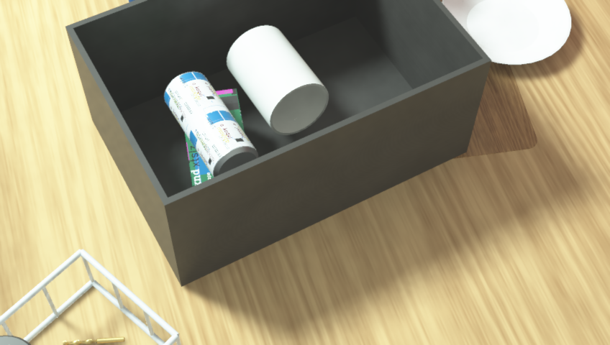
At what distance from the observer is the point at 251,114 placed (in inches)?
45.88

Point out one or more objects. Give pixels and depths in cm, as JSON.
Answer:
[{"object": "can", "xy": [208, 123], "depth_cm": 99.3}, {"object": "mug", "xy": [276, 78], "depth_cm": 105.3}]

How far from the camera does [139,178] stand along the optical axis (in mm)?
981

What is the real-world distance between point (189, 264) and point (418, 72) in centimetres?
37.5

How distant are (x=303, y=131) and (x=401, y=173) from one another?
0.450ft

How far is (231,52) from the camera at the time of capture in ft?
3.62

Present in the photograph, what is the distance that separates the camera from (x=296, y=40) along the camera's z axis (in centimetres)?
123.4

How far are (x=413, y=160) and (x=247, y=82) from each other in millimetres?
212

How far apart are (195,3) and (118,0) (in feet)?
0.76

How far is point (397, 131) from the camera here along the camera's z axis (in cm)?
101.6

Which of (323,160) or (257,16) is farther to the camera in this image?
(257,16)

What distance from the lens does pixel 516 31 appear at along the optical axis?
49.07 inches

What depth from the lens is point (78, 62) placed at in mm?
1046

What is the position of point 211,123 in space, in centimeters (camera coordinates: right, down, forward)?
(-9.8, -5.1, 99.2)

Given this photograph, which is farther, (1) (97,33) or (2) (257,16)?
(2) (257,16)

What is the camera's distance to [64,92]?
46.68 inches

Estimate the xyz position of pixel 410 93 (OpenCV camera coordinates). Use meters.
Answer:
(0.109, -0.082, 0.974)

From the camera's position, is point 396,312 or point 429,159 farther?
point 429,159
